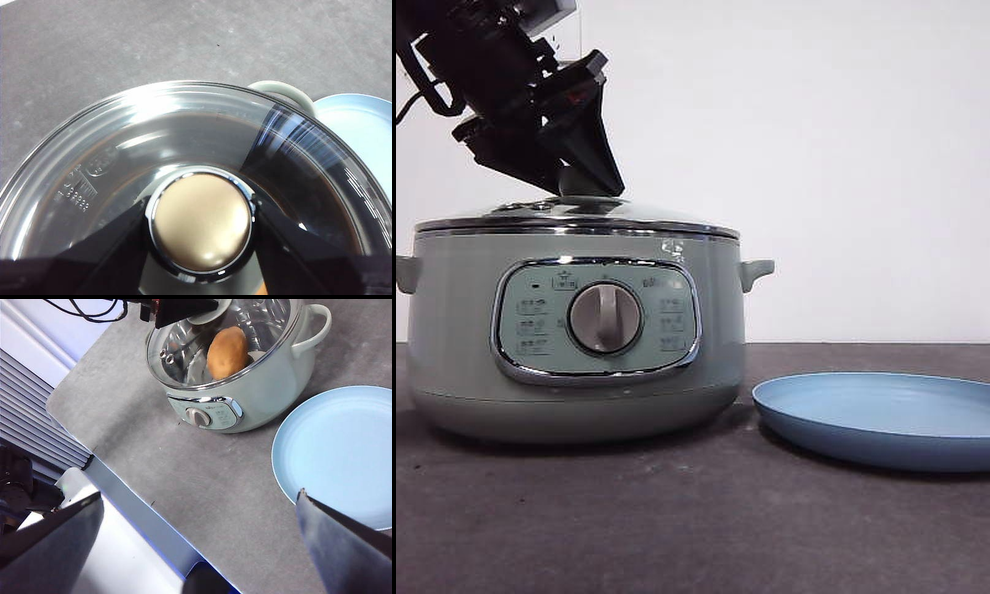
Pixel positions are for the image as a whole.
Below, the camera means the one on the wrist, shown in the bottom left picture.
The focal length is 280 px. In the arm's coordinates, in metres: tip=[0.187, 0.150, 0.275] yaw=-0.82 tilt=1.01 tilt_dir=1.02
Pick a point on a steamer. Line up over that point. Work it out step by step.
Steamer: pixel (245, 391)
Going straight down, the gripper lands at: (281, 580)
Error right in the picture: about 0.002 m
Error up in the picture: about 0.207 m
Picture right, in the arm's axes = (cos(yaw), sin(yaw)) = (cos(-0.82), sin(-0.82)) = (0.682, -0.731)
Picture up, in the arm's axes = (-sin(yaw), cos(yaw)) = (0.731, 0.682)
Move = error right * picture right + error up * picture up = 0.002 * (0.682, -0.731) + 0.207 * (0.731, 0.682) = (0.153, 0.140) m
Target = tip + move = (0.187, 0.150) + (0.153, 0.140) = (0.340, 0.290) m
Length of the move = sqrt(0.153^2 + 0.140^2) = 0.207 m
Lined up already (within 0.02 m)? 0.207 >= 0.02, so no
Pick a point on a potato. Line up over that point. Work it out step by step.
Potato: pixel (227, 351)
Going straight down, the gripper lands at: (281, 580)
Error right in the picture: about -0.017 m
Error up in the picture: about 0.298 m
Picture right, in the arm's axes = (cos(yaw), sin(yaw)) = (cos(-0.82), sin(-0.82)) = (0.682, -0.731)
Picture up, in the arm's axes = (-sin(yaw), cos(yaw)) = (0.731, 0.682)
Move = error right * picture right + error up * picture up = -0.017 * (0.682, -0.731) + 0.298 * (0.731, 0.682) = (0.206, 0.216) m
Target = tip + move = (0.187, 0.150) + (0.206, 0.216) = (0.393, 0.366) m
Length of the move = sqrt(0.206^2 + 0.216^2) = 0.298 m
Lined up already (within 0.02 m)? 0.298 >= 0.02, so no
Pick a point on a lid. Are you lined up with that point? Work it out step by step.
Lid: pixel (184, 354)
Going straight down, the gripper lands at: (281, 580)
Error right in the picture: about -0.101 m
Error up in the picture: about 0.354 m
Picture right, in the arm's axes = (cos(yaw), sin(yaw)) = (cos(-0.82), sin(-0.82)) = (0.682, -0.731)
Picture up, in the arm's axes = (-sin(yaw), cos(yaw)) = (0.731, 0.682)
Move = error right * picture right + error up * picture up = -0.101 * (0.682, -0.731) + 0.354 * (0.731, 0.682) = (0.190, 0.315) m
Target = tip + move = (0.187, 0.150) + (0.190, 0.315) = (0.377, 0.465) m
Length of the move = sqrt(0.190^2 + 0.315^2) = 0.368 m
Lined up (within 0.02 m)? 0.368 >= 0.02, so no
